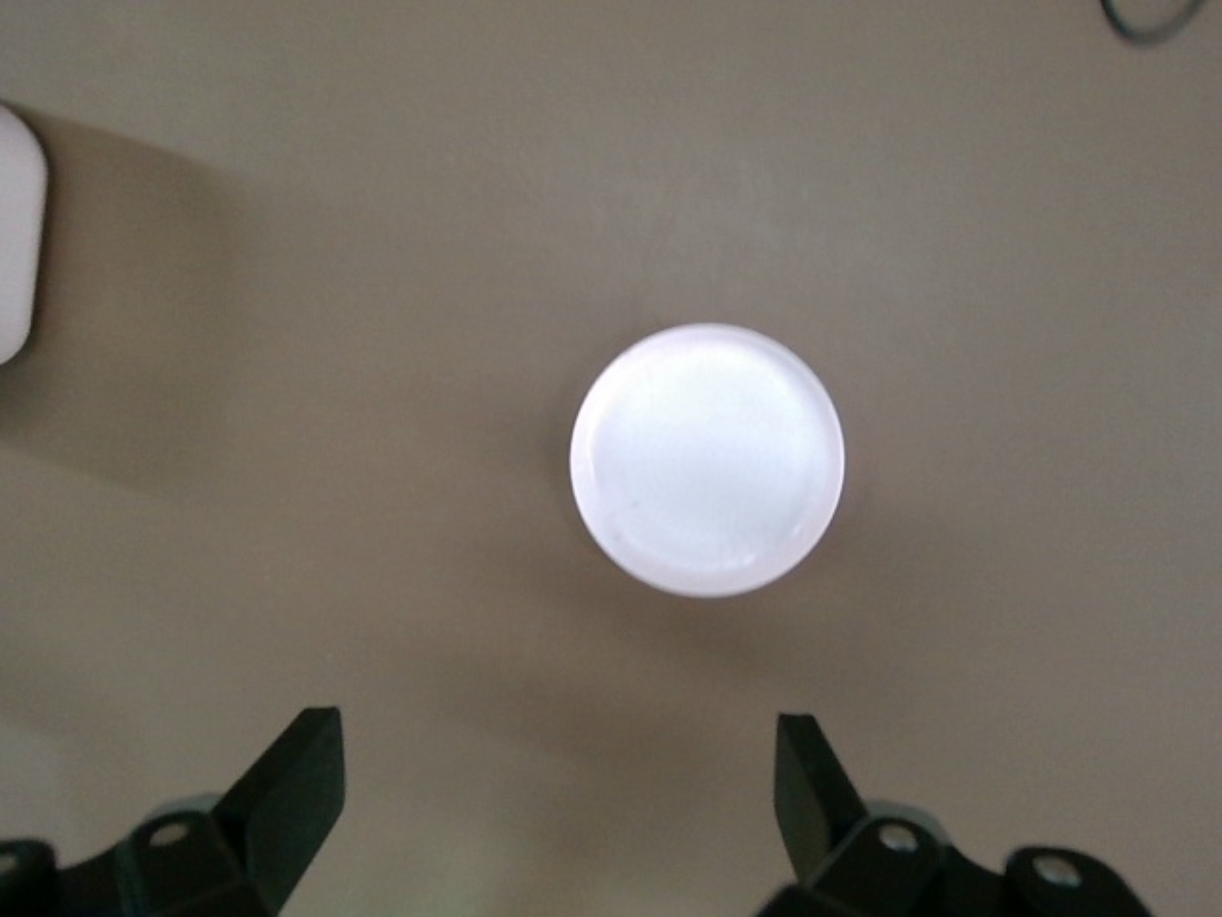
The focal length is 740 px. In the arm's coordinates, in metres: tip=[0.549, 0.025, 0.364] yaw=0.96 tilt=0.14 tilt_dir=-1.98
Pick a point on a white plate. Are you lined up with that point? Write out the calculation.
White plate: pixel (707, 457)
Spot straight below the gripper: (666, 471)
Error right in the image ≈ 0.028 m
Error up in the image ≈ 0.010 m
Image right, in the arm's axes = (cos(yaw), sin(yaw)) = (cos(0.96), sin(0.96)) = (0.574, 0.819)
Image up, in the arm's axes = (-sin(yaw), cos(yaw)) = (-0.819, 0.574)
Move = error right · image right + error up · image up = 0.028 · (0.574, 0.819) + 0.010 · (-0.819, 0.574) = (0.008, 0.029) m
New position = tip + move = (0.549, 0.025) + (0.008, 0.029) = (0.557, 0.054) m
Distance to move = √(0.008² + 0.029²) = 0.030 m
Lined up (within 0.02 m)? 0.030 ≥ 0.02, so no
